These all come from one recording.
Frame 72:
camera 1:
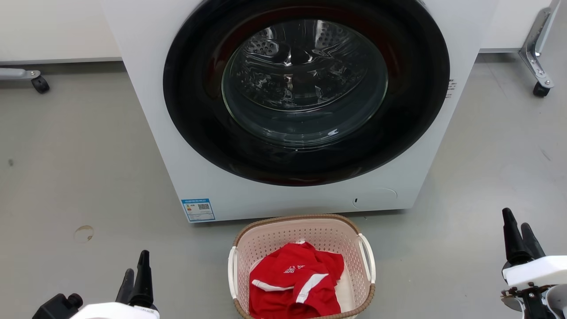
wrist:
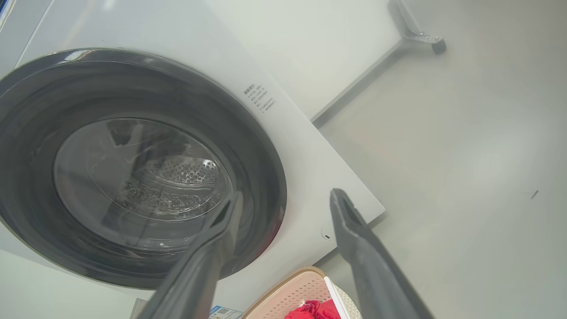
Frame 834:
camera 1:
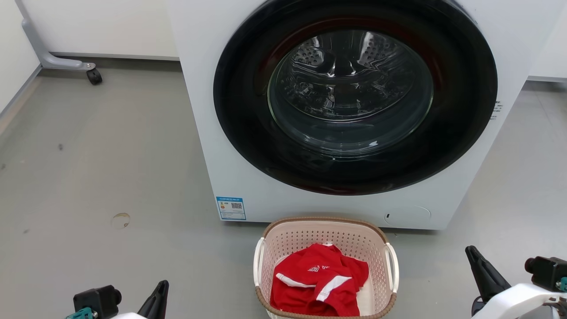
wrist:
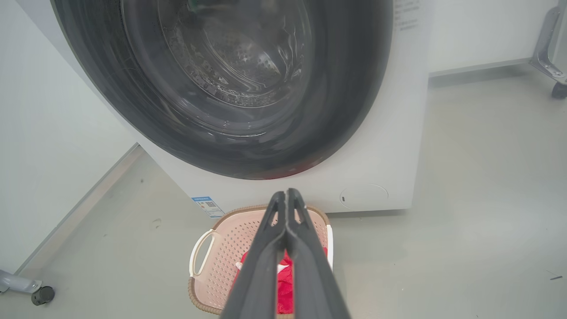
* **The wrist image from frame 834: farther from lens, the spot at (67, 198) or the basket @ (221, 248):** the spot at (67, 198)
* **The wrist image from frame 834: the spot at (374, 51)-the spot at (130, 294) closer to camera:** the spot at (374, 51)
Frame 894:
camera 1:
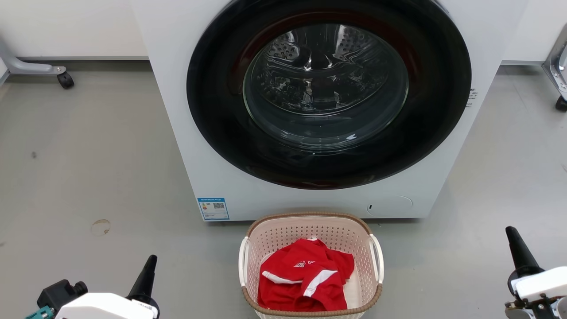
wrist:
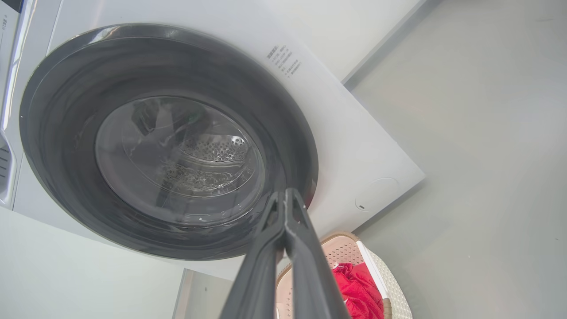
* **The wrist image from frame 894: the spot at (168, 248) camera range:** 0.451m
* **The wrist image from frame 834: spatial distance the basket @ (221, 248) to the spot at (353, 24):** 0.480m
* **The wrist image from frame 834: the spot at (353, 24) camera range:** 0.239m
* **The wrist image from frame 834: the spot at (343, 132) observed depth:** 0.332m
